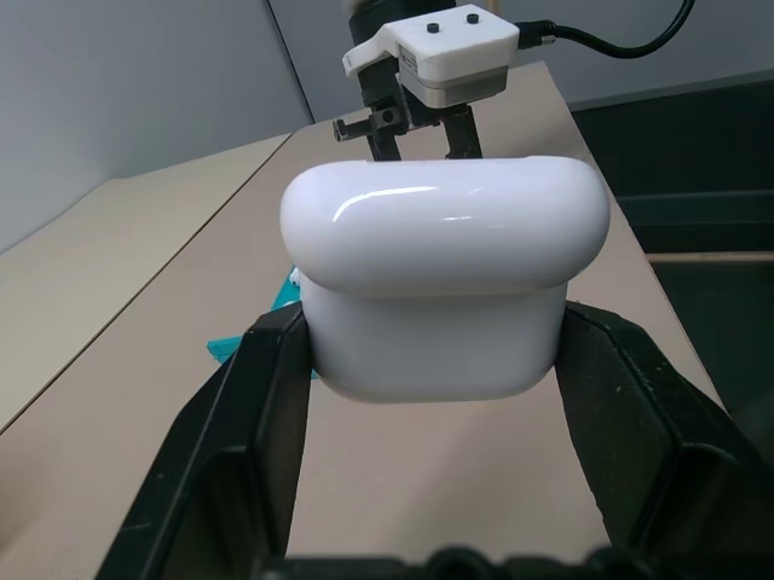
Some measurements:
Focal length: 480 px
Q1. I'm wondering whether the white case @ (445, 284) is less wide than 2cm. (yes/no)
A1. No

